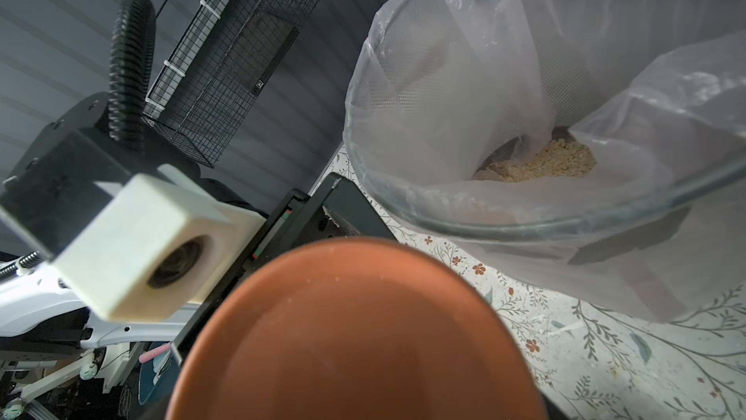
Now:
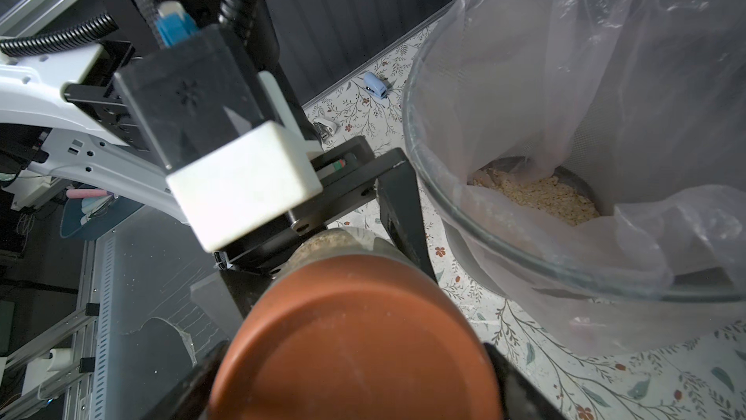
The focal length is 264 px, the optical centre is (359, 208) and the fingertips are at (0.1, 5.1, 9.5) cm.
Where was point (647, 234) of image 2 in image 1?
[620, 141]
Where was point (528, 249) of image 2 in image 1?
[498, 220]
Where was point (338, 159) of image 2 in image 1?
[285, 211]
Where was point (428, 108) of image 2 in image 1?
[375, 139]
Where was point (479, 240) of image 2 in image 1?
[457, 236]
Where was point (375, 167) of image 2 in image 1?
[317, 198]
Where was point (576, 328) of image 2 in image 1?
[645, 290]
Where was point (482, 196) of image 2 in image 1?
[436, 190]
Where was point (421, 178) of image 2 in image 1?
[375, 200]
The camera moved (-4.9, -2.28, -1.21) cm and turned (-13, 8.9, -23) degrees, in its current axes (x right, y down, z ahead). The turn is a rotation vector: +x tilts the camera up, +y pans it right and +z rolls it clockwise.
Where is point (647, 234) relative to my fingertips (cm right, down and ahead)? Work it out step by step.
Same point in image 1: (620, 141)
Lens distortion: small
With the camera's turn undone = (620, 141) rotated by (13, -8.9, 23) degrees = (573, 181)
Parallax in x = 573 - 647 = -74 px
Pixels from centre = 573 - 359 = 214 px
Depth = (focal length * move right - pixels from centre * move ahead) / parallax = (264 * (-4.9) - 214 * (-1.21)) / (-74) = (-1293.6 - (-258.94)) / (-74) = -1034.66 / (-74) = 14.0 cm
Right of the camera ~ 15.4 cm
Down from the camera ~ 1.3 cm
From the fingertips = (right, down, depth) - fingertips = (15.4, 1.3, 14.0) - (0.1, 5.1, 9.5) = (15.3, -3.8, 4.5) cm
Would the fingertips close on that exact spot? no
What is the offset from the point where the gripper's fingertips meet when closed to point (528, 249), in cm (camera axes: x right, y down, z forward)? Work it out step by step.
Same point in image 1: (498, 220)
Lens distortion: small
With the camera's turn undone = (498, 220) rotated by (13, -8.9, 23) degrees = (446, 205)
Parallax in x = 446 - 528 = -82 px
Pixels from centre = 446 - 359 = 87 px
Depth = (focal length * move right - pixels from centre * move ahead) / parallax = (264 * (-4.9) - 87 * (-1.21)) / (-82) = (-1293.6 - (-105.27)) / (-82) = -1188.33 / (-82) = 14.5 cm
Right of the camera ~ 9.4 cm
Down from the camera ~ 2.1 cm
From the fingertips = (right, down, depth) - fingertips = (9.4, 2.1, 14.5) - (0.1, 5.1, 9.5) = (9.3, -3.0, 5.0) cm
Would the fingertips close on that exact spot? no
